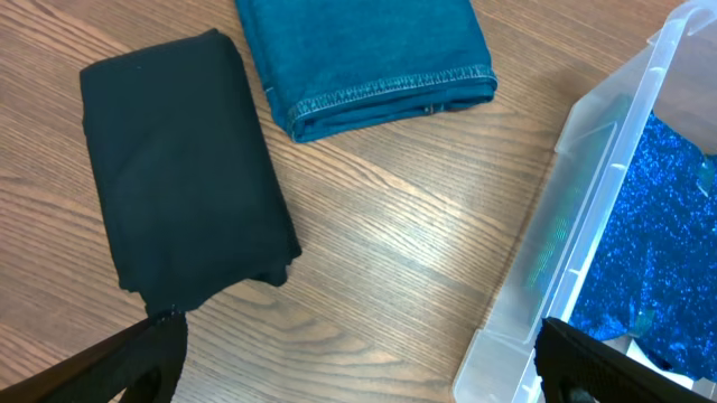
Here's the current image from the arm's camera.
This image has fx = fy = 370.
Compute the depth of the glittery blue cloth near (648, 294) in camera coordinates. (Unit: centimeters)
36.1 centimeters or so.
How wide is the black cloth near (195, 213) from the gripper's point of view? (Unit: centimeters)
I'd put it at 14.7 centimeters.
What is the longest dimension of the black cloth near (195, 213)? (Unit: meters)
Roughly 0.224 meters at its longest.
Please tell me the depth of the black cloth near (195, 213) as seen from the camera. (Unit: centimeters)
The camera is 30.6 centimeters from the black cloth near (195, 213).
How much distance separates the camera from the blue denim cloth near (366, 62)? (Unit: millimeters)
321 millimeters or so.
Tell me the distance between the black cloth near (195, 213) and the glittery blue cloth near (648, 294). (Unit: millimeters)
Roughly 439 millimeters.
